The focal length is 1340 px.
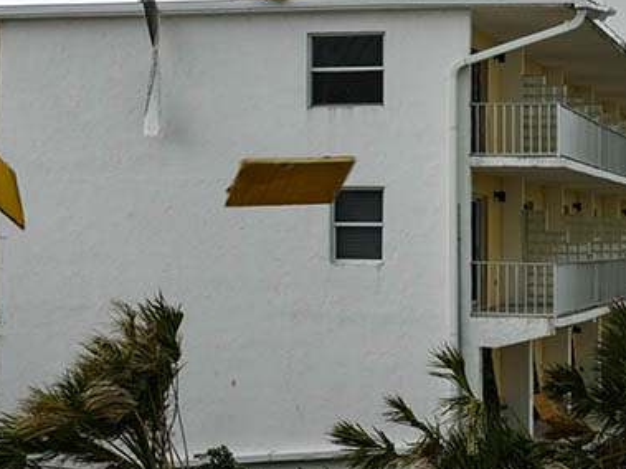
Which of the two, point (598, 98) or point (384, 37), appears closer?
point (384, 37)

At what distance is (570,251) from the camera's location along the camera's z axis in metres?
25.9

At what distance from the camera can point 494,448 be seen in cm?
1238

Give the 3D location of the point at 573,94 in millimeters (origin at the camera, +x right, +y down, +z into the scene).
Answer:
(5656, -3030, 29132)

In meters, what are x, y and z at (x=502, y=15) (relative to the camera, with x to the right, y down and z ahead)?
(2.83, -3.26, 19.93)

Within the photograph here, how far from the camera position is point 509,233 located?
23877mm

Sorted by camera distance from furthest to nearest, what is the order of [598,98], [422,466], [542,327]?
[598,98], [542,327], [422,466]

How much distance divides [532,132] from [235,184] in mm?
4749

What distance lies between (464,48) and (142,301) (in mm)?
6075

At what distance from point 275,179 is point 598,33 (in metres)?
6.50

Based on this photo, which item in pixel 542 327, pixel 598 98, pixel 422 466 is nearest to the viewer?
pixel 422 466

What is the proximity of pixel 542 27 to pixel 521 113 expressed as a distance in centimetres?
155

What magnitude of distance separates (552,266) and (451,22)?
12.6ft

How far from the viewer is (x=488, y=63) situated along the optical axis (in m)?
22.4

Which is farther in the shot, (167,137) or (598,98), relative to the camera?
(598,98)

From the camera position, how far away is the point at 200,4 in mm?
19841

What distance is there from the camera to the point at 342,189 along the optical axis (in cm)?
2000

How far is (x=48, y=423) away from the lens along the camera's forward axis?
1305cm

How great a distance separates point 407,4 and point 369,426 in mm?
6179

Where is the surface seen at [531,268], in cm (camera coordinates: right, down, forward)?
(377, 58, 2333)

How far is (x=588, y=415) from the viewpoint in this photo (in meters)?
13.7

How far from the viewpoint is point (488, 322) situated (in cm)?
1956

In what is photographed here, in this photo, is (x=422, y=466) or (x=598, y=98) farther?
(x=598, y=98)
